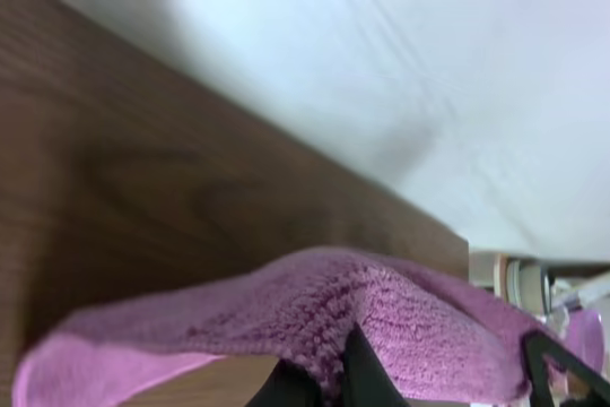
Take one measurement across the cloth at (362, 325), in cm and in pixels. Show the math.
Physical size ≈ 32.2 cm
Edge pixels: (56, 328), (540, 324)
Apparent size = sqrt((540 - 56)^2 + (328 - 324)^2) = 484 px
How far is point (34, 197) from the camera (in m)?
0.225
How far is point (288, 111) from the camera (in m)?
0.408
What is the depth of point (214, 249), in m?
0.330
